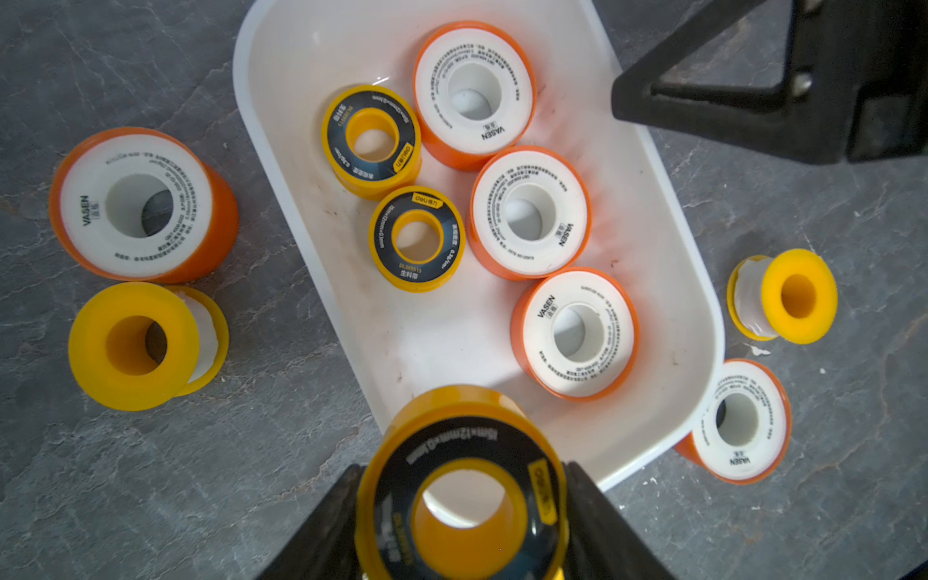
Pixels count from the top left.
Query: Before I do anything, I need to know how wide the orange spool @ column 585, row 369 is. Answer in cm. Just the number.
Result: 7.5
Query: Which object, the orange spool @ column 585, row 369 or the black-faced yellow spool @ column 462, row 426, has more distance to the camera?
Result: orange spool
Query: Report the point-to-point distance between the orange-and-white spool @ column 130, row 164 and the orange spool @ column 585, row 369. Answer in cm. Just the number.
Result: 25.7
